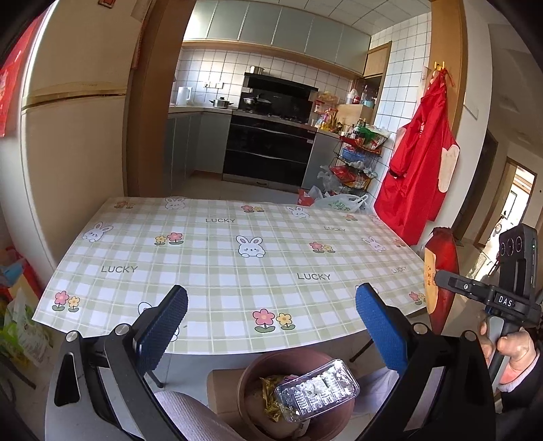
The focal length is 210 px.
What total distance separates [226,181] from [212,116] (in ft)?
2.42

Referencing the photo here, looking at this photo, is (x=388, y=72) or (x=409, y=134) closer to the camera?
(x=409, y=134)

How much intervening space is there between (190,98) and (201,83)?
241mm

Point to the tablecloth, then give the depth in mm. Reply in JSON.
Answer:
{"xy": [204, 251], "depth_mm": 493}

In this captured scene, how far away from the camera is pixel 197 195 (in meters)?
1.80

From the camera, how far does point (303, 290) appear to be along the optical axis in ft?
1.47

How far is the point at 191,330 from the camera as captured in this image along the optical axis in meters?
0.31

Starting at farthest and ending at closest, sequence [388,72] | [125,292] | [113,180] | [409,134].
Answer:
[388,72] → [409,134] → [113,180] → [125,292]

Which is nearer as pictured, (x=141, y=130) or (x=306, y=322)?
(x=306, y=322)

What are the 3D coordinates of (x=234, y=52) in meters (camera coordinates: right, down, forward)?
(-0.445, -2.184, 1.925)

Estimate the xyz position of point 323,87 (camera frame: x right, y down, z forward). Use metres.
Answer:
(0.691, -1.794, 2.218)

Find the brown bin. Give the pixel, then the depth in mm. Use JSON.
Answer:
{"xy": [258, 370], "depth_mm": 400}

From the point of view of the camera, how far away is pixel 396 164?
0.99m

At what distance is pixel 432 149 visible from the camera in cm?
77.1

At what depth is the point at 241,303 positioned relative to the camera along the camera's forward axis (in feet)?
1.26

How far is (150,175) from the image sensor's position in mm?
899

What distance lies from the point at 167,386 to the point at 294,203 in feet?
6.27

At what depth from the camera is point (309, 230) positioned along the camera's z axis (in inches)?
27.20

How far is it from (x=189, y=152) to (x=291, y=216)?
4.874 ft
